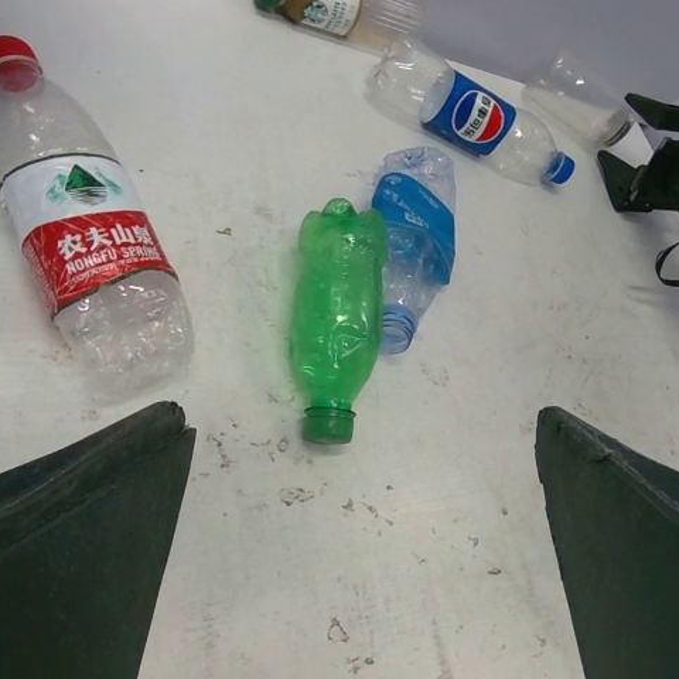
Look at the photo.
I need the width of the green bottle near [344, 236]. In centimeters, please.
~5.5 cm
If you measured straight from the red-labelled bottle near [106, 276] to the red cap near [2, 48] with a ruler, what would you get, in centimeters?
~16.9 cm
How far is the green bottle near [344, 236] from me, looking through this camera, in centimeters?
~40.1 cm
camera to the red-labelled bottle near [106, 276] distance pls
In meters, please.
~0.319 m
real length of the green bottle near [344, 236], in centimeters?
~15.9 cm
